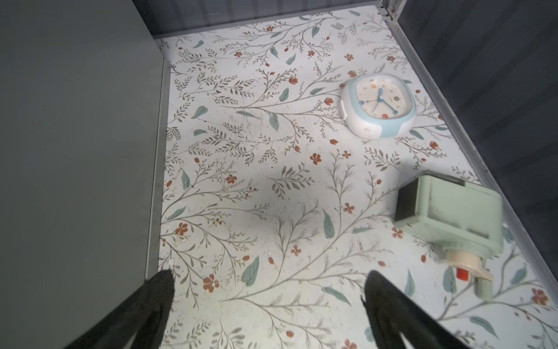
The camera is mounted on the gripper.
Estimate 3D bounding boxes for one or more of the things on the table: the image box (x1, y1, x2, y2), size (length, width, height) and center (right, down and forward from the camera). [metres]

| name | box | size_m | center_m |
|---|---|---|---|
| light green pump bottle | [394, 171, 503, 300] | [0.126, 0.076, 0.057] | [0.196, 0.055, 0.230] |
| white alarm clock | [340, 73, 416, 139] | [0.102, 0.099, 0.040] | [0.143, -0.094, 0.302] |

